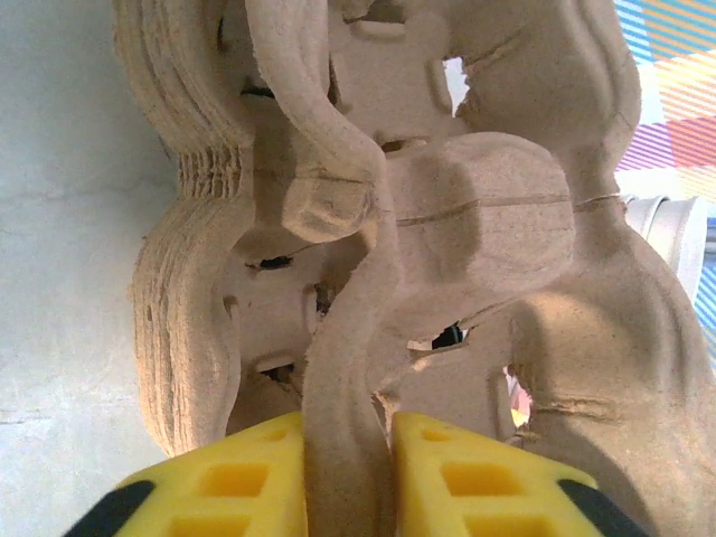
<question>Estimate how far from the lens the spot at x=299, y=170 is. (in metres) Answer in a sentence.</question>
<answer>The spot at x=299, y=170 appears at a camera distance of 0.13 m.</answer>
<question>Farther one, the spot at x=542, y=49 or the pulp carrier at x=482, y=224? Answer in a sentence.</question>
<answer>Comparing how far the spot at x=542, y=49 and the pulp carrier at x=482, y=224 are from the camera, the farther is the spot at x=542, y=49.</answer>
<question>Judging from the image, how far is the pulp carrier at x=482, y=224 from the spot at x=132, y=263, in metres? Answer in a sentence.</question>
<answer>A string stretched from the pulp carrier at x=482, y=224 to the spot at x=132, y=263 would measure 0.14 m.</answer>
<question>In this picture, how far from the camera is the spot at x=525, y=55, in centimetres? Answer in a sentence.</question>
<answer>The z-distance from the camera to the spot at x=525, y=55 is 13 cm.</answer>
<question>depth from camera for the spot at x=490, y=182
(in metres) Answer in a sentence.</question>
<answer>The range from the camera to the spot at x=490, y=182 is 0.09 m.</answer>
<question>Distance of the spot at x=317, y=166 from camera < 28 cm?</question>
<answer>Yes.</answer>
